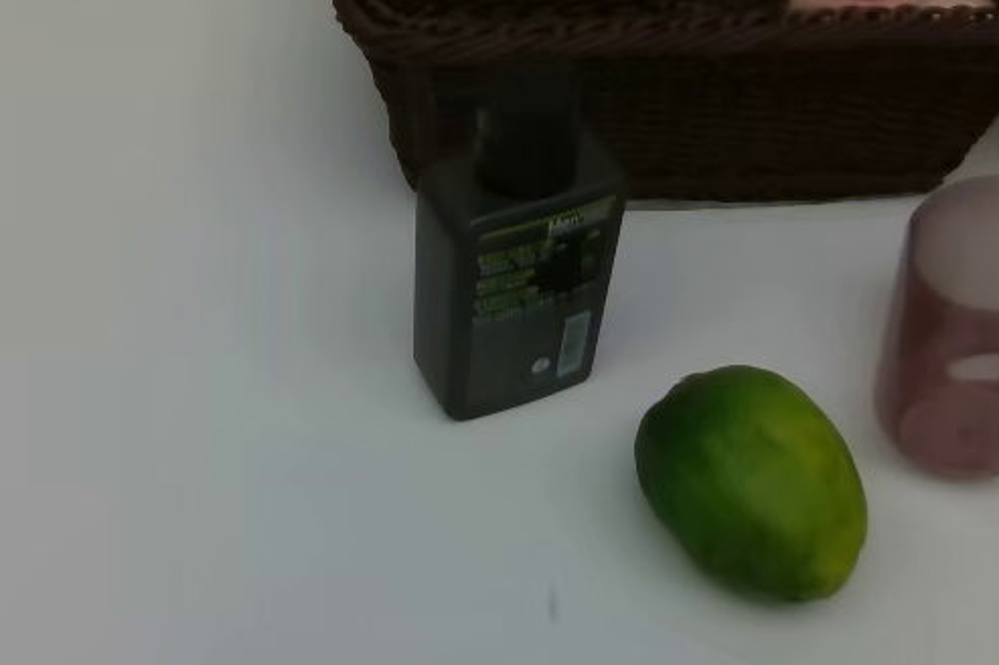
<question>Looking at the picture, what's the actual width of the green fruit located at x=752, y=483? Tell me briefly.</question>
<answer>Looks like 5cm.</answer>
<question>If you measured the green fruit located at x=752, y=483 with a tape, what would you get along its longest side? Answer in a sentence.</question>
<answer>That's around 7cm.</answer>
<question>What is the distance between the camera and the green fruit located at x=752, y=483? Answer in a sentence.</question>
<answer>The depth is 33cm.</answer>
